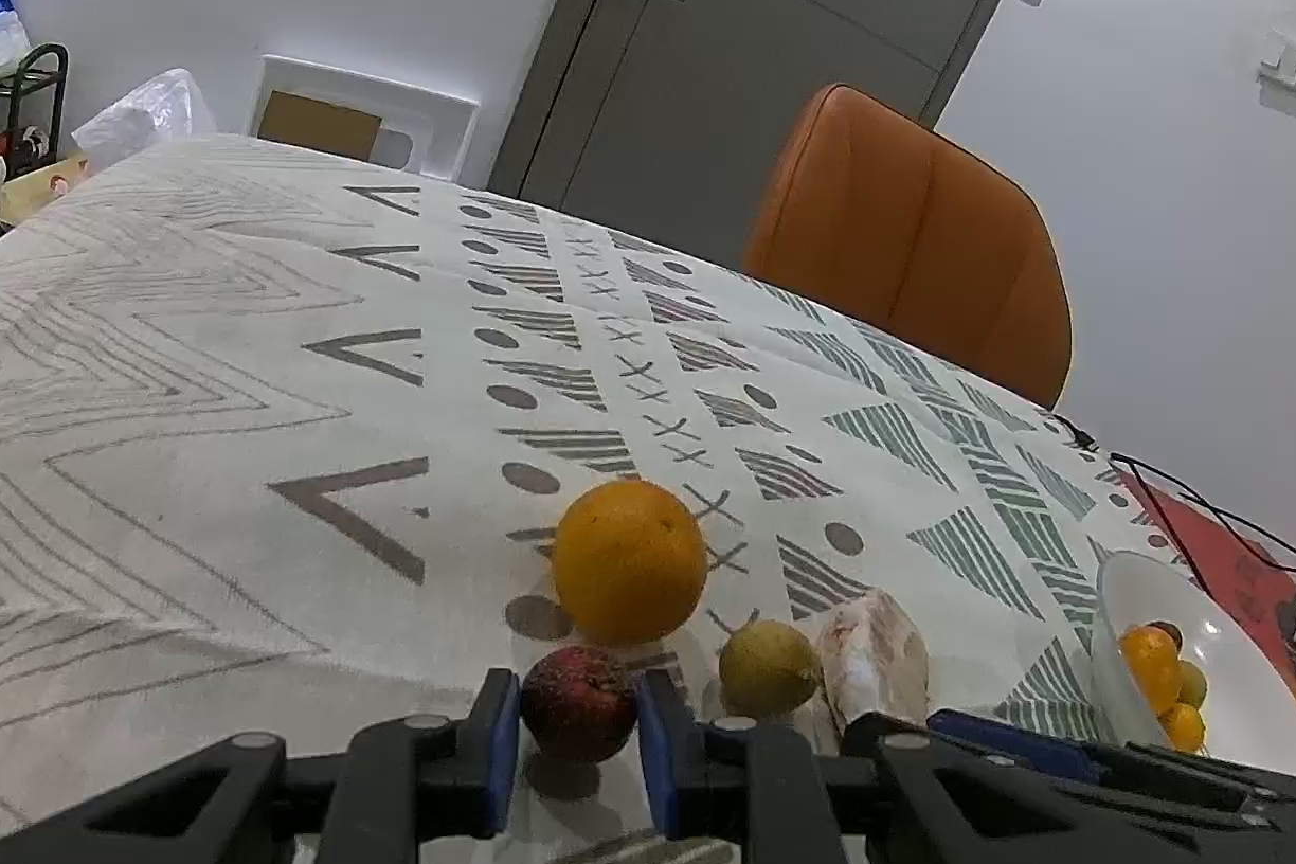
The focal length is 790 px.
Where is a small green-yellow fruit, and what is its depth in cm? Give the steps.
Pixel: (768, 667)
Endpoints: (718, 670), (821, 670)
Size in the image = 821 - 718 = 103 px
True size ~ 2.7 cm
Depth = focal length * true size / size in the image = 790 * 2.7 / 103 = 20.7 cm
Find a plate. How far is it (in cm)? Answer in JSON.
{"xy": [1120, 598], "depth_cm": 28.9}
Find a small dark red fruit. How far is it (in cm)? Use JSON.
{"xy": [579, 702], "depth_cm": 13.7}
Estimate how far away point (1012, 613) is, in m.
0.292
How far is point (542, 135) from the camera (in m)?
1.490
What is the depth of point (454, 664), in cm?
18.0
